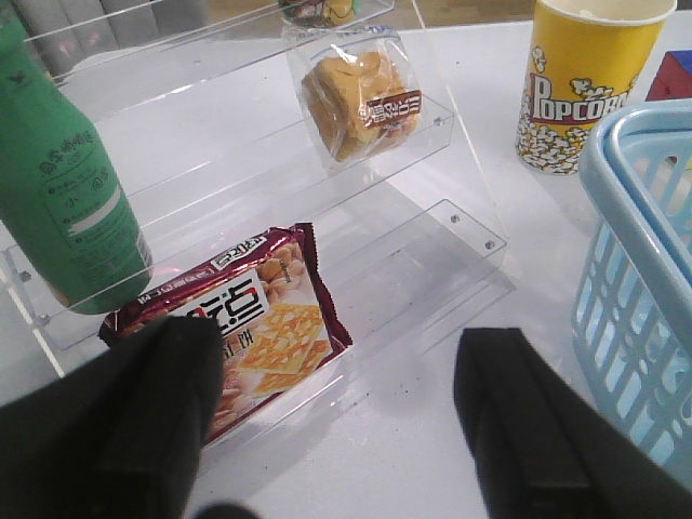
Question: For this image, is pixel (417, 408) less than 20 cm away from the camera? (Y/N)
Answer: N.

Question: How far does pixel (305, 156) lie from the point of view of this shot?
Answer: ~62.3 cm.

Question: Which is the more distant of pixel (293, 425) and pixel (97, 137)?
Answer: Pixel (293, 425).

Question: Under 20 cm from the camera, pixel (646, 117)? (Y/N)
Answer: N.

